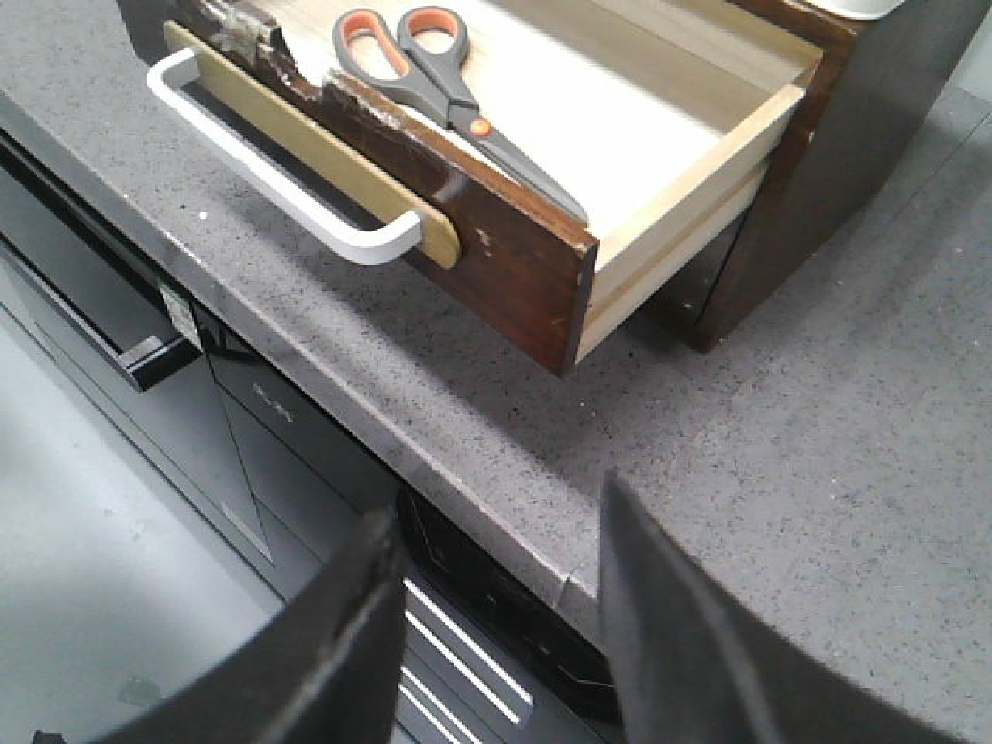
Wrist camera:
Where is the drawer at (656, 104) relative to my fingertips, in my own frame?
right by 8.4 cm, up by 5.2 cm, forward by 34.1 cm
whats the distance to the white handle at (363, 247) from the gripper fingers
approx. 20.9 cm
How deep is the scissors at (431, 86) relative to the fingertips, in the gripper's pointing direction?
approx. 33.2 cm
how much do we translate the arm in the plane perpendicular to the gripper's axis to target the scissors at (431, 86)
left by 3.7 cm, up by 6.1 cm
